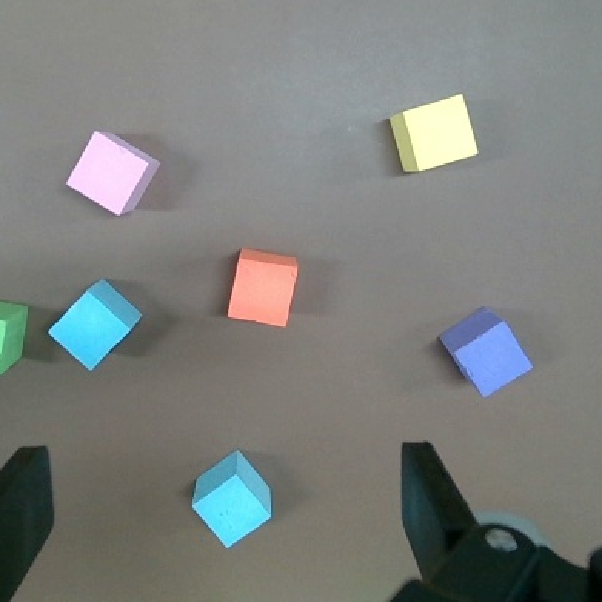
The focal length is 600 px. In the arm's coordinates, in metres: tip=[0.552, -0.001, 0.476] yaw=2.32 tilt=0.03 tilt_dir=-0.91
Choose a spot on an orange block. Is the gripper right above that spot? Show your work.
Orange block: at (265, 274)
Spot straight below the gripper: (265, 239)
Gap right in the picture ≈ 0.001 m
Gap up in the picture ≈ -0.027 m
Picture right, in the arm's axes = (cos(yaw), sin(yaw)) = (cos(2.32), sin(2.32)) = (-0.681, 0.732)
Picture up, in the arm's axes = (-sin(yaw), cos(yaw)) = (-0.732, -0.681)
Move = gap right * picture right + gap up * picture up = 0.001 * (-0.681, 0.732) + (-0.027) * (-0.732, -0.681) = (0.019, 0.019) m
Goal = tip + move = (0.552, -0.001) + (0.019, 0.019) = (0.571, 0.018) m
Length of the move = sqrt(0.019^2 + 0.019^2) = 0.027 m
Lined up (within 0.02 m)? 0.027 >= 0.02, so no
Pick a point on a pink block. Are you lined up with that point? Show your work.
Pink block: at (114, 171)
Spot straight below the gripper: (265, 239)
Gap right in the picture ≈ -0.143 m
Gap up in the picture ≈ 0.075 m
Picture right, in the arm's axes = (cos(yaw), sin(yaw)) = (cos(2.32), sin(2.32)) = (-0.681, 0.732)
Picture up, in the arm's axes = (-sin(yaw), cos(yaw)) = (-0.732, -0.681)
Move = gap right * picture right + gap up * picture up = -0.143 * (-0.681, 0.732) + 0.075 * (-0.732, -0.681) = (0.042, -0.156) m
Goal = tip + move = (0.552, -0.001) + (0.042, -0.156) = (0.594, -0.157) m
Length of the move = sqrt(0.042^2 + (-0.156)^2) = 0.162 m
Lined up (within 0.02 m)? 0.162 >= 0.02, so no
